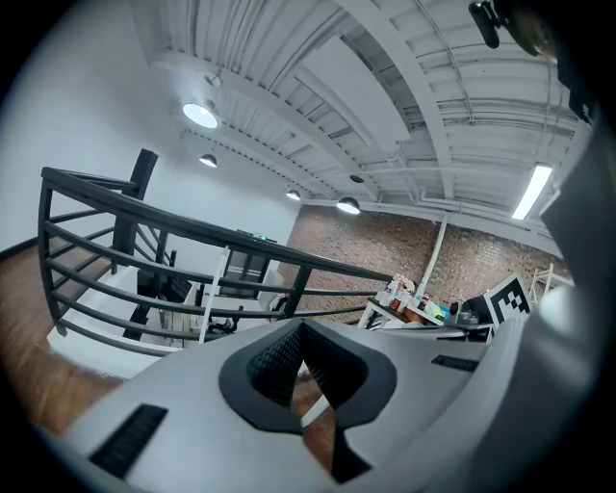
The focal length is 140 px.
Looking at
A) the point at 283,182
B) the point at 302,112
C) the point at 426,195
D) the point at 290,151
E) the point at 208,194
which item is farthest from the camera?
the point at 283,182

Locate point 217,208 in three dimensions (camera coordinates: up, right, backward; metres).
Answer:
(1.345, -3.499, -5.091)

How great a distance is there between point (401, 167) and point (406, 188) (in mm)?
544

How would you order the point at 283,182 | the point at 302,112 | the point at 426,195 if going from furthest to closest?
the point at 283,182, the point at 426,195, the point at 302,112

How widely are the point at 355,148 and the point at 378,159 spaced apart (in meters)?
0.564

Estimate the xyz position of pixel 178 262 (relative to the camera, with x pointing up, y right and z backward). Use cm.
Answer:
(-76.8, -500.2, -458.2)

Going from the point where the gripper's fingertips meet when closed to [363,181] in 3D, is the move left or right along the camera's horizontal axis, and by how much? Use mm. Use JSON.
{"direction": "right", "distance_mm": 1163}

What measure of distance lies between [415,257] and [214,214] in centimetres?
670.0

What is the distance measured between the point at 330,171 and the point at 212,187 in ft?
14.324

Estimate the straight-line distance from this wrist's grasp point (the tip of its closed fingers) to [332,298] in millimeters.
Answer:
4748

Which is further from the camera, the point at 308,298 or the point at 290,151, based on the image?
the point at 308,298

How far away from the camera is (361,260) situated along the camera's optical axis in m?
4.067

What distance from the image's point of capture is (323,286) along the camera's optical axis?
4.821 meters

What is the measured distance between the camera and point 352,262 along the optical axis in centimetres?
427.9

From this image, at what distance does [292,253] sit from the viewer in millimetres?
766

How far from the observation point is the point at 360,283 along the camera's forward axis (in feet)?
12.786

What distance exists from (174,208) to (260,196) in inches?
134.73

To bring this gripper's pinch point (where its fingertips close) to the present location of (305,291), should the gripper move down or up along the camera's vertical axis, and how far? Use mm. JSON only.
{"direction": "down", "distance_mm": 269}

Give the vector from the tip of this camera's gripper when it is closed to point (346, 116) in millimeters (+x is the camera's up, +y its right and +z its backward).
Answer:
(1800, 551, -1495)

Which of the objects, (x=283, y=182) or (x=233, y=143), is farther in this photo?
(x=283, y=182)

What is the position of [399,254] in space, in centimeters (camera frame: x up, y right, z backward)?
(-29.8, 233.9, -327.9)

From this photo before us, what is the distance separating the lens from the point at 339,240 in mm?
4912

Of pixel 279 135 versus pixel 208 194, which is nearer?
pixel 279 135

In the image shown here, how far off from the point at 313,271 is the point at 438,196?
14.725 feet

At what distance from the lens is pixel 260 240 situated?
26.27 inches

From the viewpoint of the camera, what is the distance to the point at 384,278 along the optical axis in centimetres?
155.5

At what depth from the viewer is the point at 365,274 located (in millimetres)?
1279
